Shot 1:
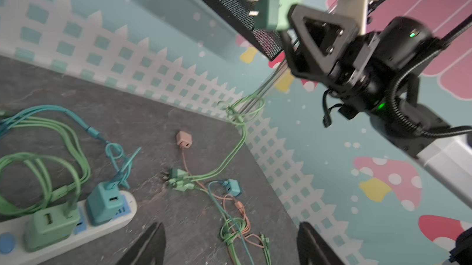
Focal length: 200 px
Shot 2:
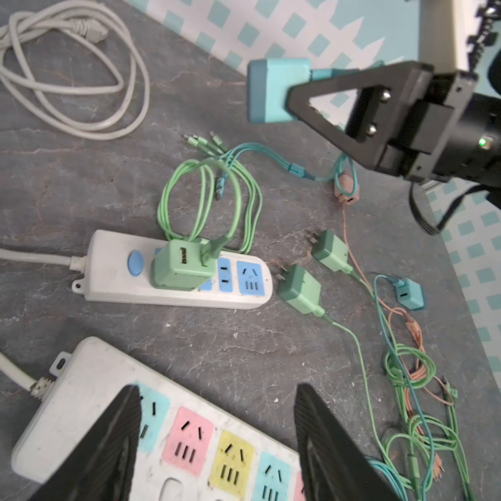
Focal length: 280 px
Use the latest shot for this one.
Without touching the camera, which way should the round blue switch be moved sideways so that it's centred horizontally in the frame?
right
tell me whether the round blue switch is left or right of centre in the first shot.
left
